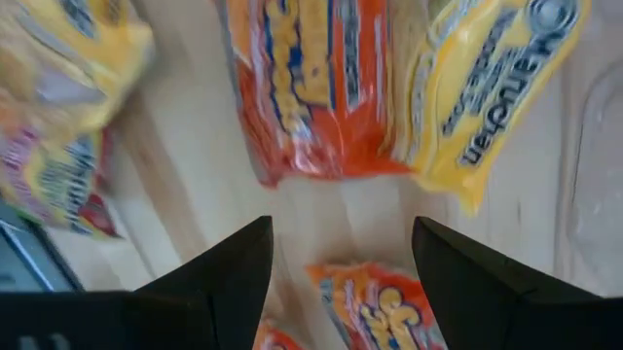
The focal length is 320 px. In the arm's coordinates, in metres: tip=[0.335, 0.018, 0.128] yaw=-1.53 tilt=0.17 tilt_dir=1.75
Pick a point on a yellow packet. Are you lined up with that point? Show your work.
Yellow packet: at (496, 96)
Going straight down, the gripper lands at: (355, 162)
Error right in the image ≈ 0.075 m
Error up in the image ≈ 0.035 m
Image right, in the arm's axes = (cos(yaw), sin(yaw)) = (cos(-1.53), sin(-1.53)) = (0.041, -0.999)
Image up, in the arm's axes = (-sin(yaw), cos(yaw)) = (0.999, 0.041)
Move = error right × image right + error up × image up = 0.075 × (0.041, -0.999) + 0.035 × (0.999, 0.041) = (0.038, -0.073) m
Target = tip + move = (0.335, 0.018) + (0.038, -0.073) = (0.373, -0.055) m
Length of the move = √(0.038² + (-0.073)²) = 0.082 m
Lined up (within 0.02 m)? 0.082 ≥ 0.02, so no
